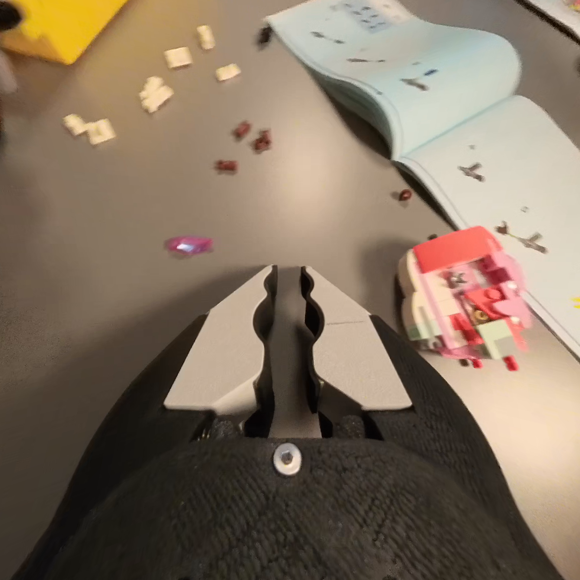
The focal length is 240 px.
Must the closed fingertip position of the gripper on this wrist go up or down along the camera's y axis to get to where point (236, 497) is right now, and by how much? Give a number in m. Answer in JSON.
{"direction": "down", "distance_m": 0.052}

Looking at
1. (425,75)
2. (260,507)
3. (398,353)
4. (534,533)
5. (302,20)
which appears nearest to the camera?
(260,507)

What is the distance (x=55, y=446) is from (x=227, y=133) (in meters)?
0.22

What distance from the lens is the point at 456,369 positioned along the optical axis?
0.461 ft

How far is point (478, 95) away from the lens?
18.6 centimetres

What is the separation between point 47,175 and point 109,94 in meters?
0.08

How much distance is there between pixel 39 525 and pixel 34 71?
0.32 meters

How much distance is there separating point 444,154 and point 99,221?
0.25m

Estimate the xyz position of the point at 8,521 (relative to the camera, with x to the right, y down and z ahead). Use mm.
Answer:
(-134, 110, 116)

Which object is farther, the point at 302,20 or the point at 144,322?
the point at 302,20

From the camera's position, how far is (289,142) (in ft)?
0.61

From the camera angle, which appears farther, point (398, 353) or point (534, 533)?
point (534, 533)

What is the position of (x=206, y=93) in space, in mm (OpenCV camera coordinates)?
(-68, -160, 199)

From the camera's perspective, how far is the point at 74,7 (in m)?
0.19

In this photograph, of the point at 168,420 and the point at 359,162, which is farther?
the point at 359,162

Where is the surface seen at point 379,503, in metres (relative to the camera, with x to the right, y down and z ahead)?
(0.016, 0.039, 0.044)

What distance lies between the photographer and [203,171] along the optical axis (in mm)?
177

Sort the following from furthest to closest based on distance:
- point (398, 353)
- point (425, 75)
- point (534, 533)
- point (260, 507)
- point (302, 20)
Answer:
point (302, 20) > point (425, 75) > point (534, 533) > point (398, 353) > point (260, 507)

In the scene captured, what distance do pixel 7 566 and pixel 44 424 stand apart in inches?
2.27

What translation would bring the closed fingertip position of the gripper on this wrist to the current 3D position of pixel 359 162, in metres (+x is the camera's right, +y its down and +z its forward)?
(0.052, -0.082, 0.029)

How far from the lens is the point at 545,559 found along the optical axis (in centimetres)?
4.1

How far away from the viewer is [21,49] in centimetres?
19.8

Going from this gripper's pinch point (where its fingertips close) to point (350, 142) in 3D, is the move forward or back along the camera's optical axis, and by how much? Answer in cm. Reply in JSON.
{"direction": "forward", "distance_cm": 3.4}

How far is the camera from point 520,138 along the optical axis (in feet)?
0.61

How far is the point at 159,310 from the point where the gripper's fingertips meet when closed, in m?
0.08

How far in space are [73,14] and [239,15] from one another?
0.440 feet

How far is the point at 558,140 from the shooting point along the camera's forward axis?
0.612 feet
